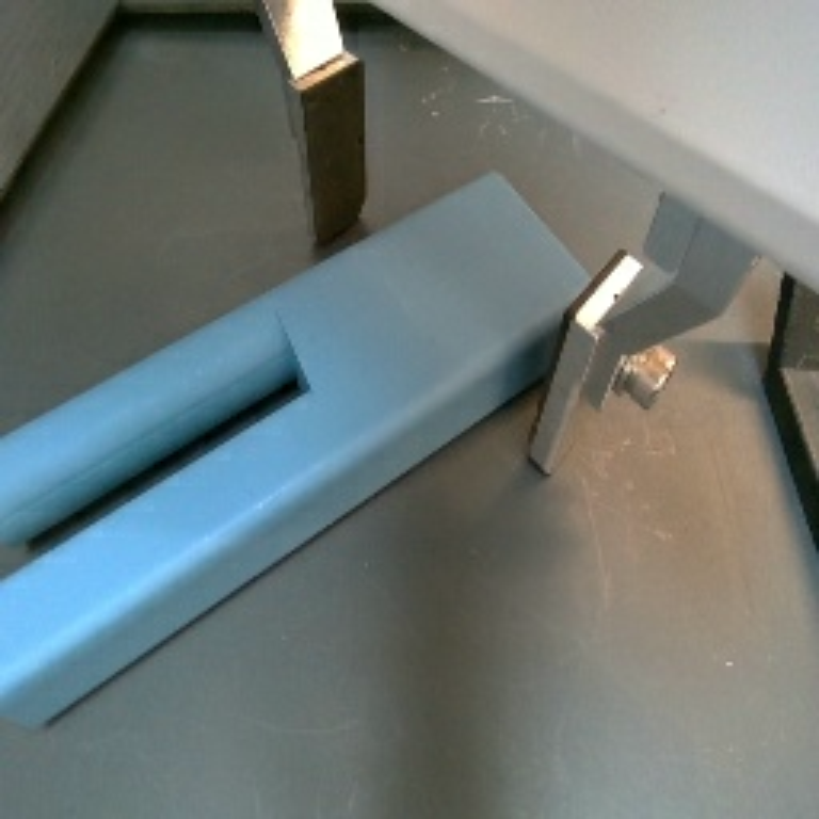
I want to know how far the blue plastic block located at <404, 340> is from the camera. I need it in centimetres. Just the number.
12

